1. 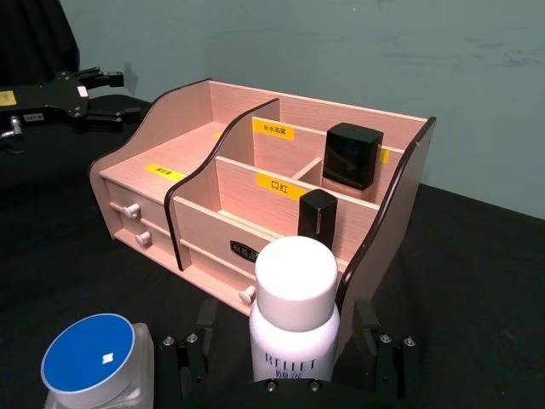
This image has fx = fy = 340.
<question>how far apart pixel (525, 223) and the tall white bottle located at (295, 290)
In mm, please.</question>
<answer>382</answer>
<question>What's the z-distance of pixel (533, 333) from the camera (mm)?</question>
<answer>269</answer>
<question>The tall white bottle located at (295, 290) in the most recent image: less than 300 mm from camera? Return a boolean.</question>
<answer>True</answer>
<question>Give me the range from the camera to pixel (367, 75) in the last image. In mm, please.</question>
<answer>460</answer>
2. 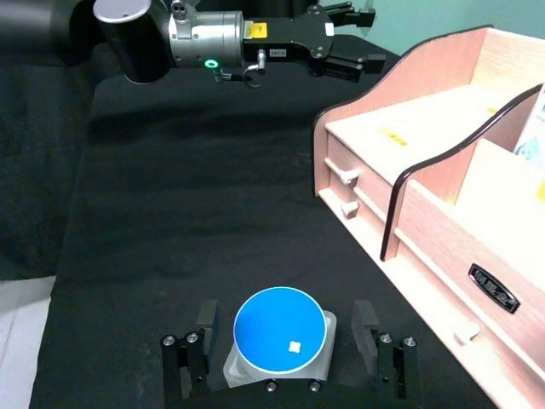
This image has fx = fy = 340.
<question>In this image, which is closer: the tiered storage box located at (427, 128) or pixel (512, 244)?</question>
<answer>pixel (512, 244)</answer>
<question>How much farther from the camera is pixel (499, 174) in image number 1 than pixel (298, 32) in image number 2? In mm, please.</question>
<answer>59</answer>
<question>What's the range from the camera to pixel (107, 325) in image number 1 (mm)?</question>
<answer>224</answer>
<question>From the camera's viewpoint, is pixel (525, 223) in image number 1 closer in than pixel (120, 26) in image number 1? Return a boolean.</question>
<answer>True</answer>
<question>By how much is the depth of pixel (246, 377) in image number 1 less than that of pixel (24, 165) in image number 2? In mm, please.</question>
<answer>567</answer>
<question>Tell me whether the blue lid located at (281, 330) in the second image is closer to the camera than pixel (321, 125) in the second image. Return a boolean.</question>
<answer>True</answer>
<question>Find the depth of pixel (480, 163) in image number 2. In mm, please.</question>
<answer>233</answer>
